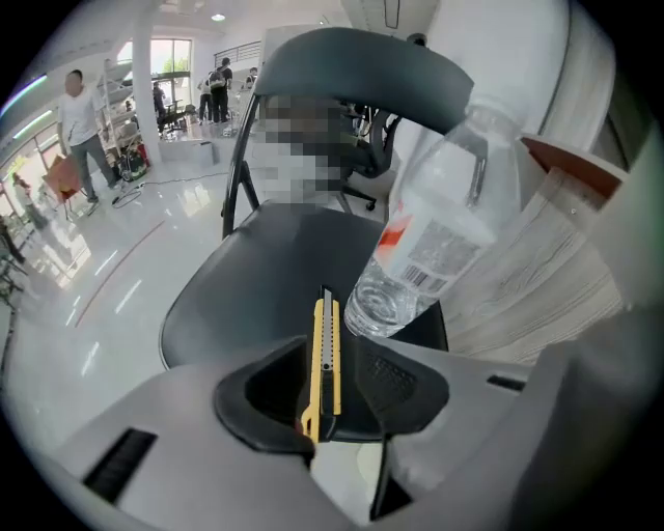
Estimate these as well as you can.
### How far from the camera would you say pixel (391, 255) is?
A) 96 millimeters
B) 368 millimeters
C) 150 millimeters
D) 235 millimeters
A

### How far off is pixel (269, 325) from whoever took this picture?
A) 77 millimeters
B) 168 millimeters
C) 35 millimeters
B

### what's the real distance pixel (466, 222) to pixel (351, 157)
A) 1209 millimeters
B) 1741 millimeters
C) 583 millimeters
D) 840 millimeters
D

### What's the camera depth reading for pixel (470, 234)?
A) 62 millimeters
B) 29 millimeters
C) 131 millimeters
A

